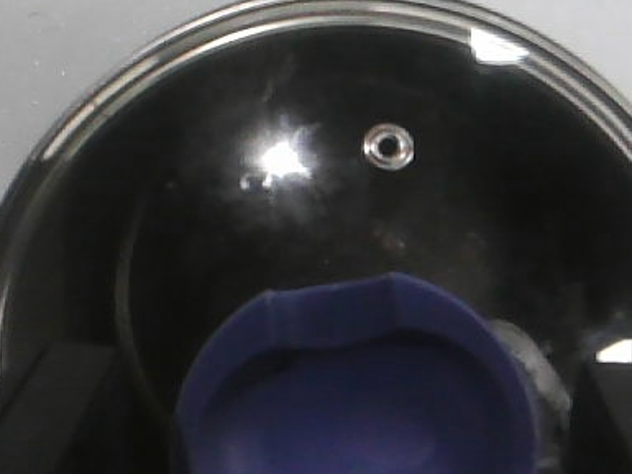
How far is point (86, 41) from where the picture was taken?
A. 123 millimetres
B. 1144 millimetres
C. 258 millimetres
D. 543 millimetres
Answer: C
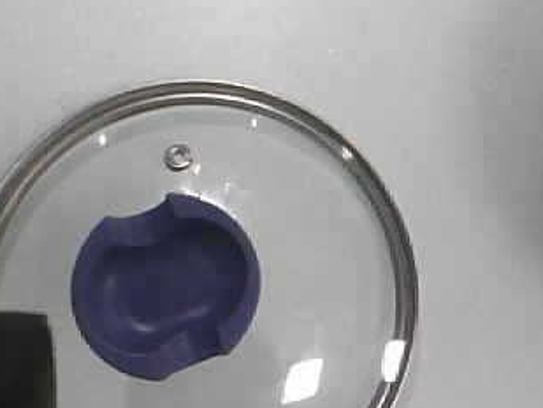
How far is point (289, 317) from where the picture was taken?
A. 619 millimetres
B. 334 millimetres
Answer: B
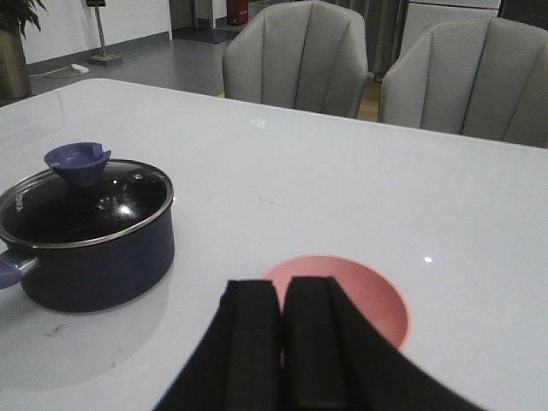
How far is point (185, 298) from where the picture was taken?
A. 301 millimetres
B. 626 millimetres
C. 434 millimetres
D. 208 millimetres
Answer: C
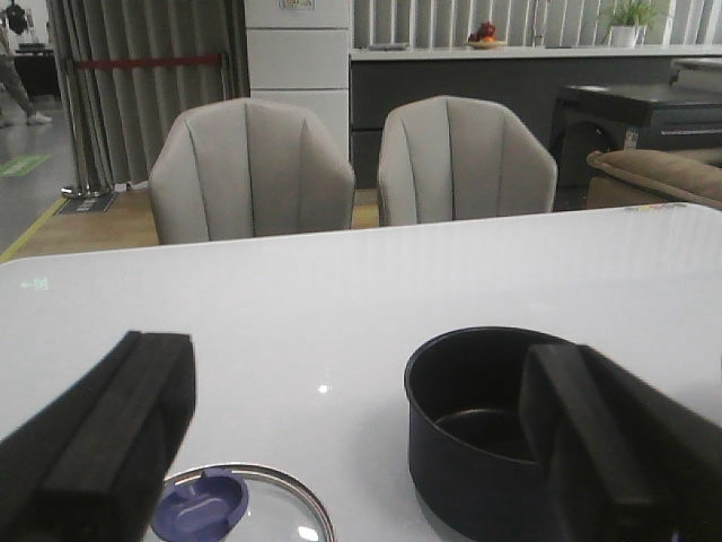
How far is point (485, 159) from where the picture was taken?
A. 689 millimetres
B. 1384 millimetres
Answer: B
